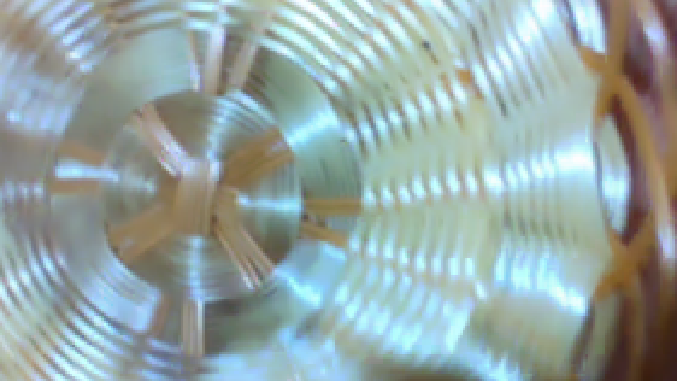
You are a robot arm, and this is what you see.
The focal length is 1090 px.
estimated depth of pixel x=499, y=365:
27 centimetres
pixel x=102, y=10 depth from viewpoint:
27 centimetres
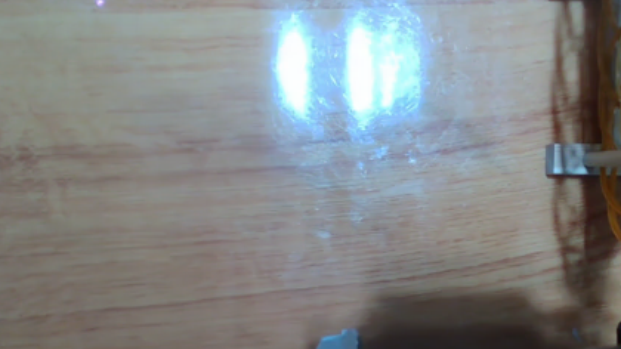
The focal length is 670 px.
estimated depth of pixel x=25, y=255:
45 centimetres
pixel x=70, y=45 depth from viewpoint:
44 centimetres
